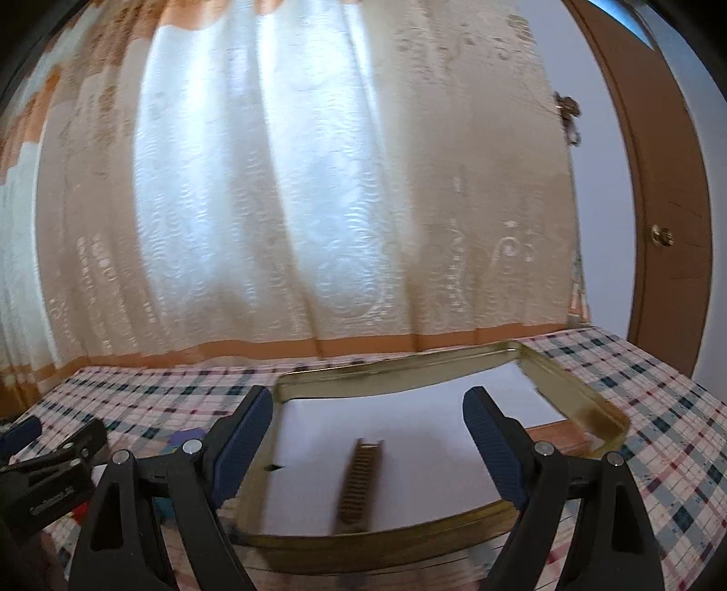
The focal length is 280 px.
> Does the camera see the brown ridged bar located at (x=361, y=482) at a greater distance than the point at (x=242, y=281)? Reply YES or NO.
NO
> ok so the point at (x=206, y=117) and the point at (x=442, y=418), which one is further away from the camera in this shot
Of the point at (x=206, y=117) and the point at (x=442, y=418), the one farther from the camera is the point at (x=206, y=117).
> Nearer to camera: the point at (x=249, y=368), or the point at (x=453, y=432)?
Between the point at (x=249, y=368) and the point at (x=453, y=432), the one more in the foreground is the point at (x=453, y=432).
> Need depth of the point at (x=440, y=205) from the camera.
As far as I can tell, the point at (x=440, y=205) is 36 centimetres from the camera.
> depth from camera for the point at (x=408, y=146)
Measured from the camera, the point at (x=408, y=146) is 34 centimetres away.
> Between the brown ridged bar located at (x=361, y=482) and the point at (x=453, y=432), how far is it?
The Euclidean distance from the point at (x=453, y=432) to the brown ridged bar located at (x=361, y=482) measures 11 centimetres.
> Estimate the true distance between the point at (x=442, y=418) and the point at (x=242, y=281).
The direct distance between the point at (x=442, y=418) and the point at (x=242, y=281) works out to 33 centimetres.
